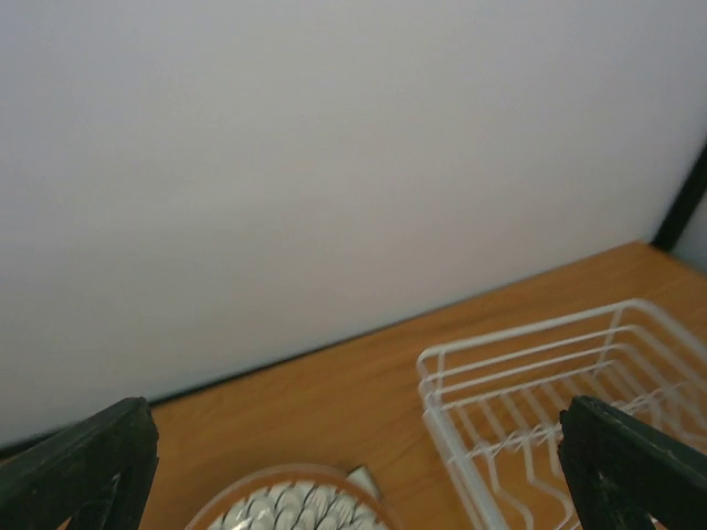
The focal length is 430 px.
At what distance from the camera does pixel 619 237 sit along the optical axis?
79.6 centimetres

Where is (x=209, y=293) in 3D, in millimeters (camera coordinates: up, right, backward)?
(-31, -164, -503)

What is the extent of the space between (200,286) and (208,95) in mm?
213

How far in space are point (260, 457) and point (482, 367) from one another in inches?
12.23

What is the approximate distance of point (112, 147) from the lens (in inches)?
14.66

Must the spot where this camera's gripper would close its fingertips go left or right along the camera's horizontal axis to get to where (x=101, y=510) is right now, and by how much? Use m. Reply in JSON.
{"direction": "left", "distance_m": 0.048}

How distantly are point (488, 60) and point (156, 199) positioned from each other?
37.9 centimetres

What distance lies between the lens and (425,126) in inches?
19.21

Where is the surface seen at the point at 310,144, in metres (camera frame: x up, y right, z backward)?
(0.126, -0.040, -0.445)

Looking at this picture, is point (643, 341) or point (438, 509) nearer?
point (438, 509)

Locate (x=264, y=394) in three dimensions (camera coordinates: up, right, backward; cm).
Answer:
(-16.5, -11.0, -55.6)

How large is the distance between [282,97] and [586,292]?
58.1 cm

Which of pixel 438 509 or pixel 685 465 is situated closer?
pixel 685 465

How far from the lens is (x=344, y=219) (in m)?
0.518

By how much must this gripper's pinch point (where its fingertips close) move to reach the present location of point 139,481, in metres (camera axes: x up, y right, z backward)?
(-0.010, -0.045, 0.006)

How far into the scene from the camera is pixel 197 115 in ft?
1.264

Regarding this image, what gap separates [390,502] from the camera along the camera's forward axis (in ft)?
1.474

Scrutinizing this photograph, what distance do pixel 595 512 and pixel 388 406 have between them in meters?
0.477

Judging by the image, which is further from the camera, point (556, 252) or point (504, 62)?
point (556, 252)

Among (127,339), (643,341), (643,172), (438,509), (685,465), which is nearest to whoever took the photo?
(685,465)

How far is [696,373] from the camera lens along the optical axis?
57.7 cm

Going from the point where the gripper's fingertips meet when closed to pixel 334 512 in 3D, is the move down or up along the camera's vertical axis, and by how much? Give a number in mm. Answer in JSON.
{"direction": "down", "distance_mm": 187}

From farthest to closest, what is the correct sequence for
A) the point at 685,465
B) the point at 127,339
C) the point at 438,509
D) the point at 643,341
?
the point at 643,341 → the point at 127,339 → the point at 438,509 → the point at 685,465

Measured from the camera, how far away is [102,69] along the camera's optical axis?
33.7 cm

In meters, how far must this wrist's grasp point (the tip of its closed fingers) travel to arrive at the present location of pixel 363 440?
0.444

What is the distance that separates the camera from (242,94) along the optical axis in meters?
0.390

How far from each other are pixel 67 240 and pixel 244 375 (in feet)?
0.921
